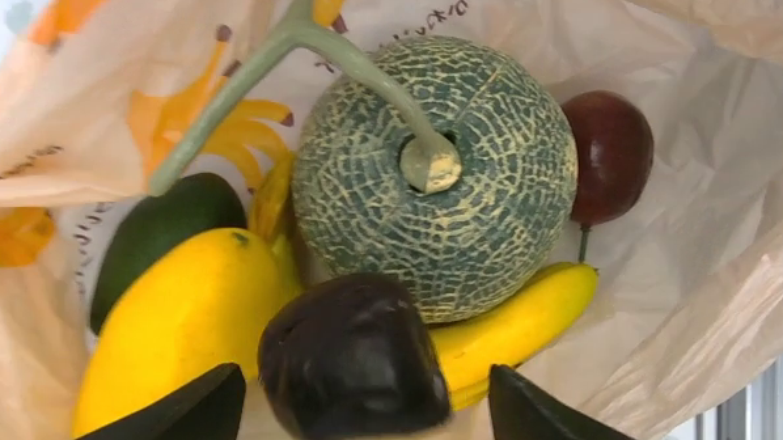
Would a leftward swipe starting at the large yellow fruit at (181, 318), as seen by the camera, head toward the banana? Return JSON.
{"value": "no"}
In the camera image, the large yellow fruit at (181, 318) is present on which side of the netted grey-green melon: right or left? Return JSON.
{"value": "left"}
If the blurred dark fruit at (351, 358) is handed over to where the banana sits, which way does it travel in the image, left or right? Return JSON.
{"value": "right"}
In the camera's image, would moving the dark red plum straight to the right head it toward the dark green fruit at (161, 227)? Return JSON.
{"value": "no"}
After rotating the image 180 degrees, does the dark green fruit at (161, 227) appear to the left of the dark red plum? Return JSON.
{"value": "no"}
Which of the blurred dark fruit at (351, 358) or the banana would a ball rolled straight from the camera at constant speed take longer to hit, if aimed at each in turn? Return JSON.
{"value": "the banana"}
